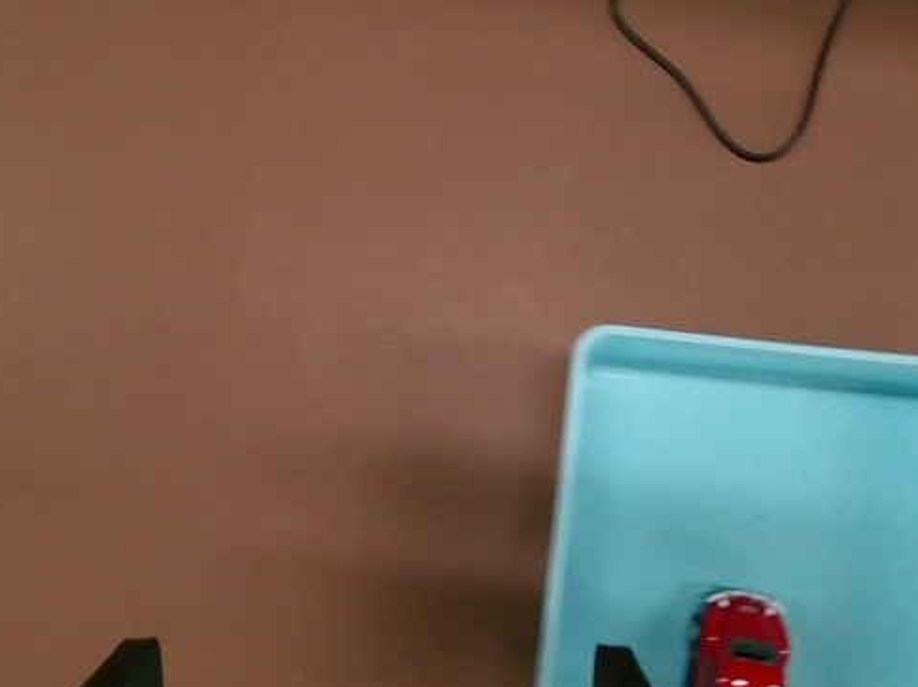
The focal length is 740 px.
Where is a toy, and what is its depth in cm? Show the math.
Location: (739, 670)
Endpoints: (689, 669), (785, 680)
Size in the image = √((785 − 689)² + (680 − 669)²) = 97 px
True size ≈ 4.7 cm
Distance = focal length × true size ÷ size in the image = 740 × 4.7 ÷ 97 = 35.9 cm
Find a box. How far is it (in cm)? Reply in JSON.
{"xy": [767, 451], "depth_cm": 39.3}
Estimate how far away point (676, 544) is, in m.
0.399
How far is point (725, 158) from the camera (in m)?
0.398
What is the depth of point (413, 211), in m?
0.417
